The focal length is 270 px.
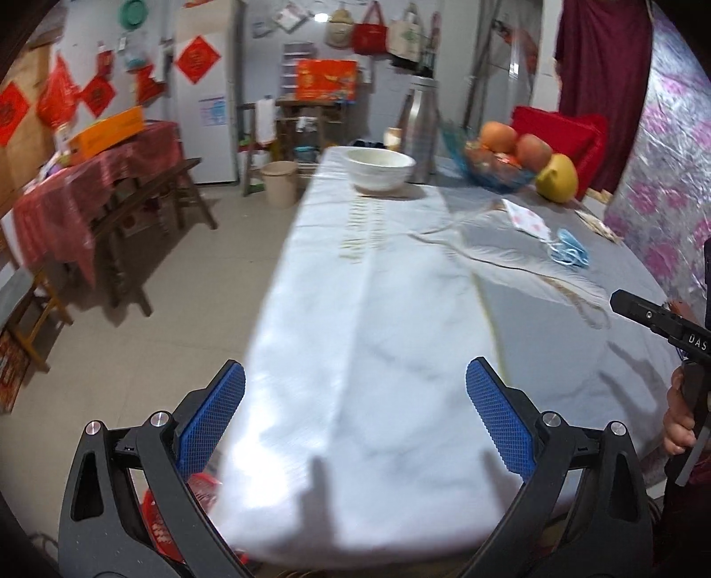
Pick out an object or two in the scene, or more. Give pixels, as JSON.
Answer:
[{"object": "red basket", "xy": [196, 494]}]

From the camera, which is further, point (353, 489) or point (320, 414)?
point (320, 414)

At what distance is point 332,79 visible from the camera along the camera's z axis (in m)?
1.516

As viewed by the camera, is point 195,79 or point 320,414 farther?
point 195,79

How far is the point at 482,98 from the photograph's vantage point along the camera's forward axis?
1703mm

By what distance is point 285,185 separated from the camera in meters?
1.727

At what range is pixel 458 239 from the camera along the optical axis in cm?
33.4

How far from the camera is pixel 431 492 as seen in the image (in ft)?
0.413

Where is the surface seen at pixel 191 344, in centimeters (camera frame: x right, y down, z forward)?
(-68.1, 24.4, 96.3)

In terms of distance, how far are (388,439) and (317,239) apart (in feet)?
0.746

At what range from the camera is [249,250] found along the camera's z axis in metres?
1.447

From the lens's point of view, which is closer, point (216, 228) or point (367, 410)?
point (367, 410)

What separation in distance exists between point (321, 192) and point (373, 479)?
0.390 m

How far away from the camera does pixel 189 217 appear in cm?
169.4

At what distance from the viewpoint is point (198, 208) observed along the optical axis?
1.790 m

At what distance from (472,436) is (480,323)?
4.32 inches

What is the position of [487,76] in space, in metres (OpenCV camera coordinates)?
(1.083, -1.719, 1.570)

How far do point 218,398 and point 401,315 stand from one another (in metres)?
0.179
